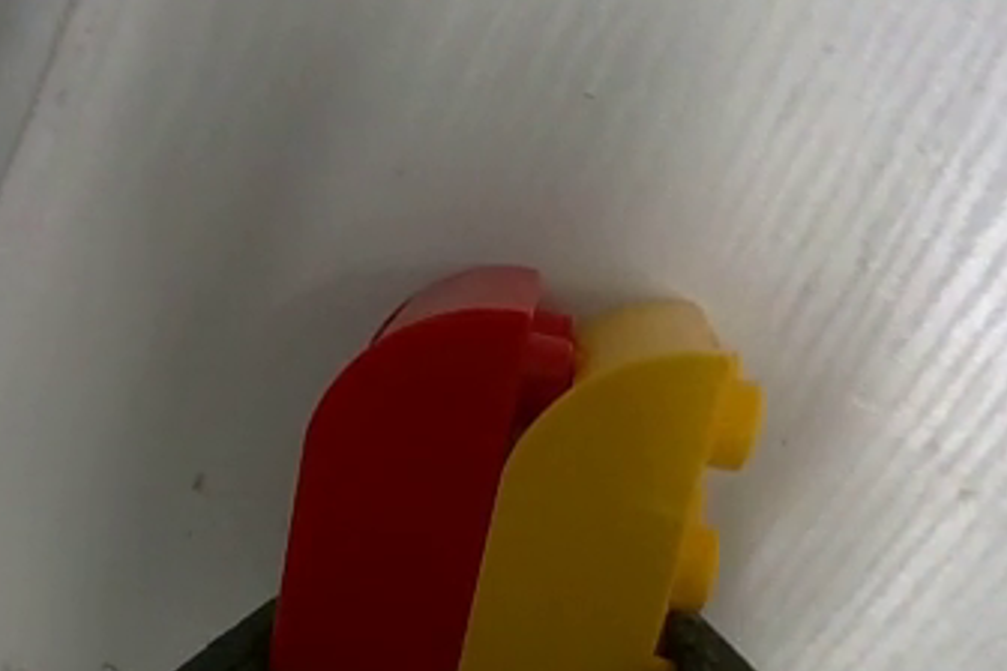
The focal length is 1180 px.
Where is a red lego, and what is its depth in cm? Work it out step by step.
Location: (412, 435)
Edge pixels: (295, 520), (478, 577)
Span in pixels = √((478 − 295)² + (577 − 520)²) = 192 px
True span ≈ 1.9 cm
Distance = focal length × true span / span in pixels = 1180 × 1.9 / 192 = 11.7 cm
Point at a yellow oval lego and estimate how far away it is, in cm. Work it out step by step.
Location: (603, 543)
Edge pixels: (483, 564), (664, 616)
Span in pixels = √((664 − 483)² + (616 − 564)²) = 188 px
True span ≈ 1.9 cm
Distance = focal length × true span / span in pixels = 1180 × 1.9 / 188 = 11.9 cm
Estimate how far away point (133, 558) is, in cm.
15.0
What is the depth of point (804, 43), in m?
0.128
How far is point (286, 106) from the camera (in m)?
0.132
